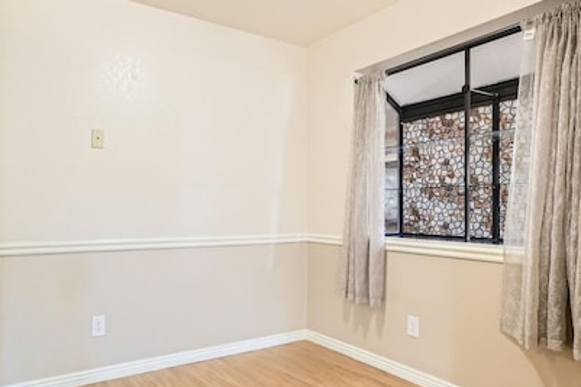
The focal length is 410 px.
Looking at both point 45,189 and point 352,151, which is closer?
point 45,189

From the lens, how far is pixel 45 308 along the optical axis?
234 centimetres

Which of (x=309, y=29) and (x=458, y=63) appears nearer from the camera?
(x=458, y=63)

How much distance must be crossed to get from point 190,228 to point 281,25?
1670mm

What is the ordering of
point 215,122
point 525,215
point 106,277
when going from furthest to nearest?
point 215,122 > point 106,277 > point 525,215

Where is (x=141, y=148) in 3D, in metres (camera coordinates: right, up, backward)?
(-1.02, 0.30, -2.73)

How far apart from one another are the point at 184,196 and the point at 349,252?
126 centimetres

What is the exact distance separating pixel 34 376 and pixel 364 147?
2.56m

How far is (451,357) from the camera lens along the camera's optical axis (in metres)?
2.51

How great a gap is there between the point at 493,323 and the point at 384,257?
2.51 ft

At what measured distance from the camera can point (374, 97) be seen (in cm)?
297

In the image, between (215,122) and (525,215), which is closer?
(525,215)

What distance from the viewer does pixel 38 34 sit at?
2364mm

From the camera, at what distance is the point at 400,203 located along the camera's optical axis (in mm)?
3067

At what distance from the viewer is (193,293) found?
9.58ft

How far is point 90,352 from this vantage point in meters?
2.48

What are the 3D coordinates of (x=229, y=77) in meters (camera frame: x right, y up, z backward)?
(-0.48, 0.88, -3.17)

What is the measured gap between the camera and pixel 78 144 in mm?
2484

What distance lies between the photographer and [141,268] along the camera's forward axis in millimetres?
2694

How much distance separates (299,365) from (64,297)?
163 cm

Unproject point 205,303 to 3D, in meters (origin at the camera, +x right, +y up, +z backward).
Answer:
(-0.64, -0.81, -2.97)

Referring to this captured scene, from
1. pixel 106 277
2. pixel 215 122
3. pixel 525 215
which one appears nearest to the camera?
pixel 525 215

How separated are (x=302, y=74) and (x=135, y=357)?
2576 millimetres
